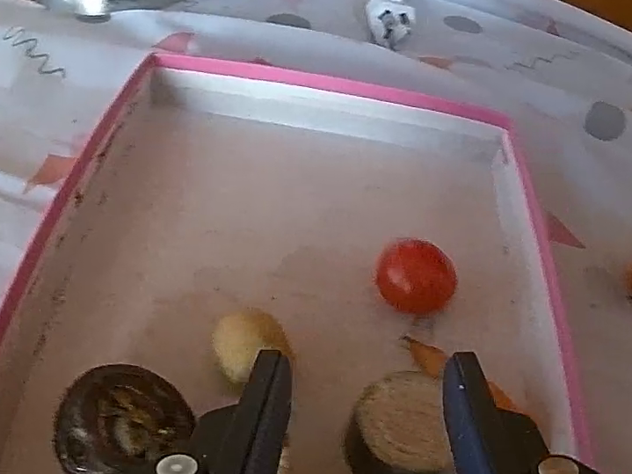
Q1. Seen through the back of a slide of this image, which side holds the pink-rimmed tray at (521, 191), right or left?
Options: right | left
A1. left

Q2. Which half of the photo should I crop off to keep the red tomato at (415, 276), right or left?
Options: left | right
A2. left

